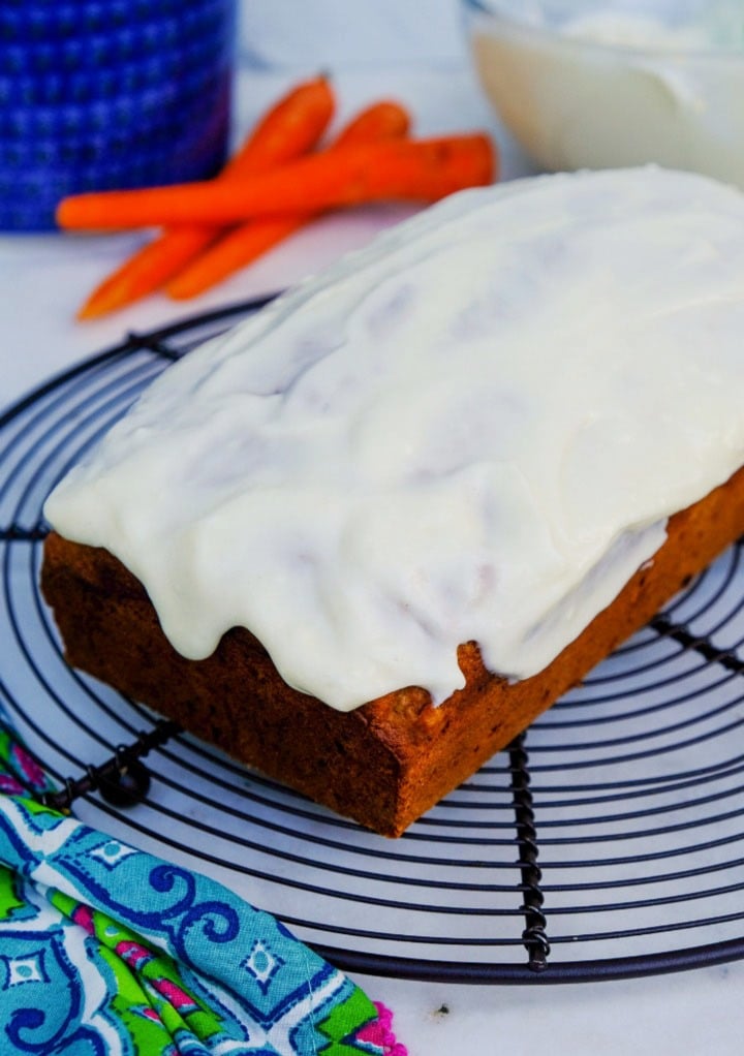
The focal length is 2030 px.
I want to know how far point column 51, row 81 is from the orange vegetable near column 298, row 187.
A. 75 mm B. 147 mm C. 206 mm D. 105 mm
D

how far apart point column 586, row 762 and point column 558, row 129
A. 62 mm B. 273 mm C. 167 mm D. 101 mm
B

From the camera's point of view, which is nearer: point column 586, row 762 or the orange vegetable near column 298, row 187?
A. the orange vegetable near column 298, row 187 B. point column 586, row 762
B

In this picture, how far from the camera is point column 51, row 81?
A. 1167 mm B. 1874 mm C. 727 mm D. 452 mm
C

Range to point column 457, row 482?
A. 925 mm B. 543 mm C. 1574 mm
B

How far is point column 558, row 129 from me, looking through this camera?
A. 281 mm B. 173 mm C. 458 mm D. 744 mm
D

